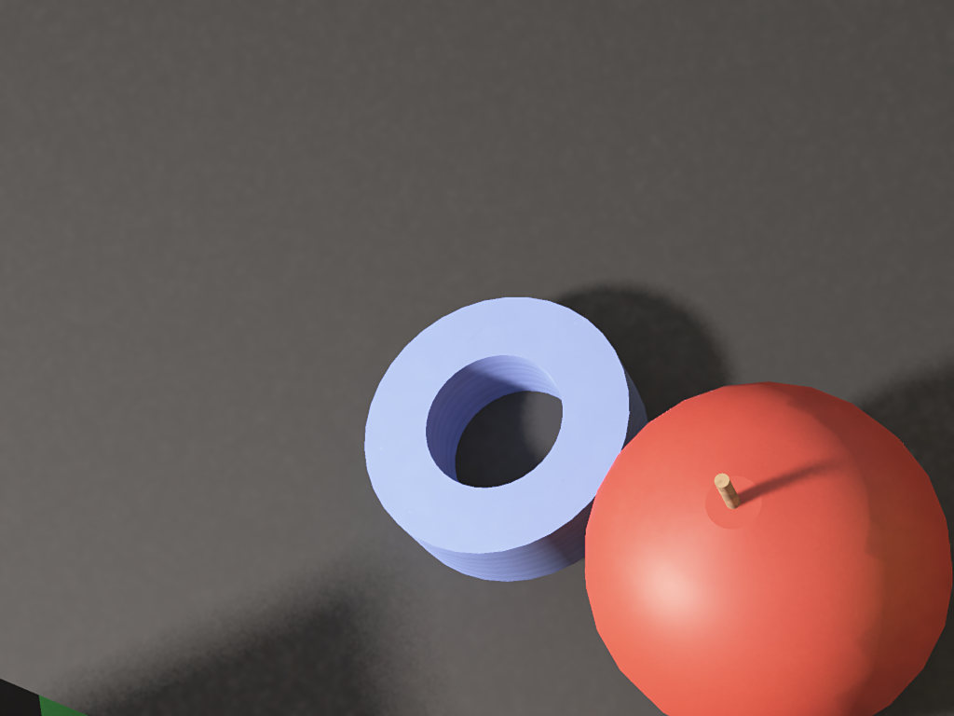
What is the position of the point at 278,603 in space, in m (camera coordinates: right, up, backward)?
(-0.047, -0.058, -0.344)

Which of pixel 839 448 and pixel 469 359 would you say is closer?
pixel 839 448

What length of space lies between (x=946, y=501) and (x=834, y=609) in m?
0.070

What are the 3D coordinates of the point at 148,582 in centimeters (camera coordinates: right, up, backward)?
(-8.0, -5.5, -35.9)

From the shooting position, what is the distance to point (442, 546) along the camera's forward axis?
1.032 feet

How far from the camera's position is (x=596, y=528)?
0.885ft

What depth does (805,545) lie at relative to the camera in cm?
24.5

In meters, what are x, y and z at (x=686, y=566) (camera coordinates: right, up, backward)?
(0.036, -0.035, -0.250)

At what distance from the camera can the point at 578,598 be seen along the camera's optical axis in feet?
1.048

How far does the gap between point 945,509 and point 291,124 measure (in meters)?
0.208

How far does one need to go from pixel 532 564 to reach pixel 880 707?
3.34 inches

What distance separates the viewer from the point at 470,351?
334 mm

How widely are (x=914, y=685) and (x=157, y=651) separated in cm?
17.3

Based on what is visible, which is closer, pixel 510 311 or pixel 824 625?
pixel 824 625

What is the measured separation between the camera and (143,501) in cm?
37.0

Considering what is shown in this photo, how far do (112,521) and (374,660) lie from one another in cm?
8.5

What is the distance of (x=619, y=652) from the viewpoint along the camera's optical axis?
26.6cm

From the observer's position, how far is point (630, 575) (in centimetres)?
25.8

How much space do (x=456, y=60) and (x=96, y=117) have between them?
115 millimetres

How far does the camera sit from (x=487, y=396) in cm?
34.6
